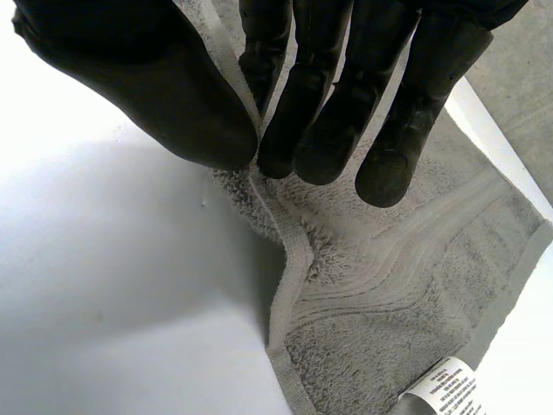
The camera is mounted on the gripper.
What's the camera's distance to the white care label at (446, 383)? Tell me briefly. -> About 0.167 m from the camera.
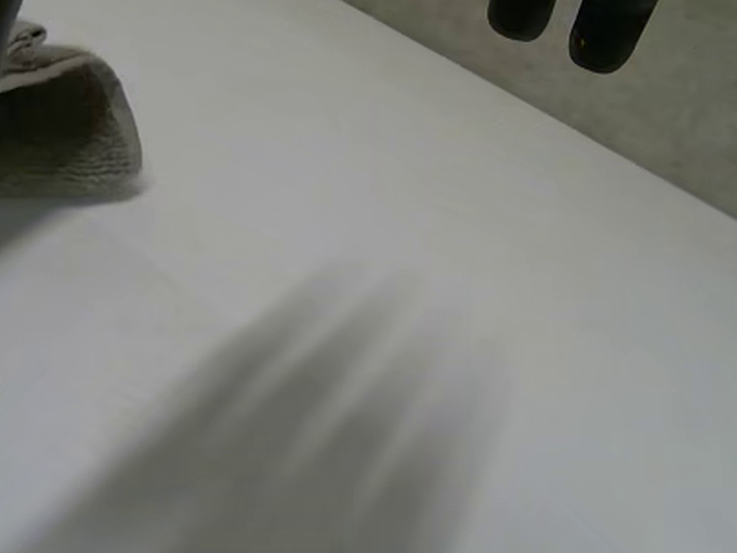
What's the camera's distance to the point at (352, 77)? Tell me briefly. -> About 0.580 m from the camera.
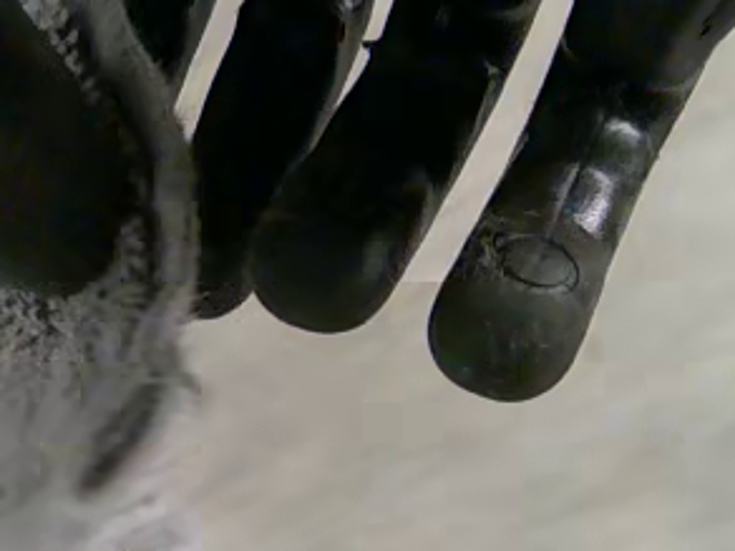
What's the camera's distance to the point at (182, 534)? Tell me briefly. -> About 0.566 m from the camera.
